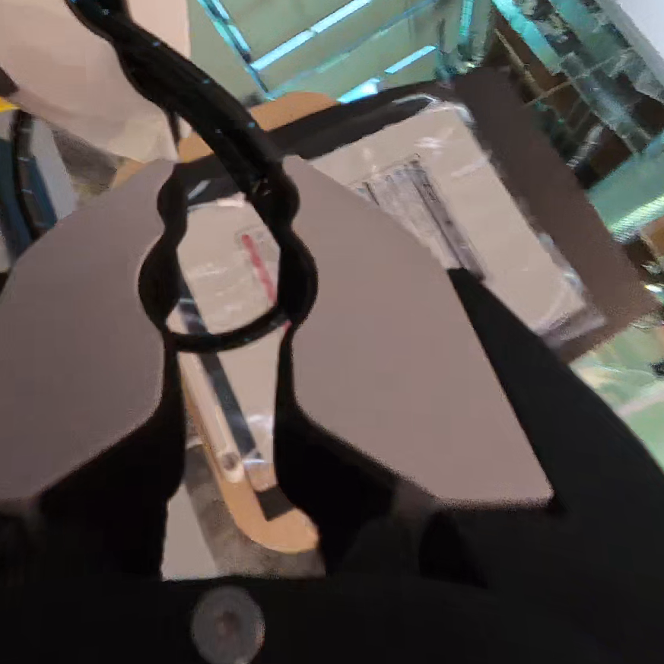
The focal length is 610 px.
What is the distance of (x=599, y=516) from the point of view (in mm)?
72

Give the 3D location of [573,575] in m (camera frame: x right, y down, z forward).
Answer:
(0.021, 0.021, 0.068)

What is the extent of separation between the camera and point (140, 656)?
5.3 cm

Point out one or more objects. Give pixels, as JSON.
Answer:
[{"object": "cable", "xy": [217, 111]}]

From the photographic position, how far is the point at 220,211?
0.505 m

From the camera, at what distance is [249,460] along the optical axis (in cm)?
47.8

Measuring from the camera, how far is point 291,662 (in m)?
0.055

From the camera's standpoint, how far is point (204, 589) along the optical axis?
5.7cm

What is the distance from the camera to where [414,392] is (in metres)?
0.081

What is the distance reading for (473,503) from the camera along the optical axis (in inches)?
2.83
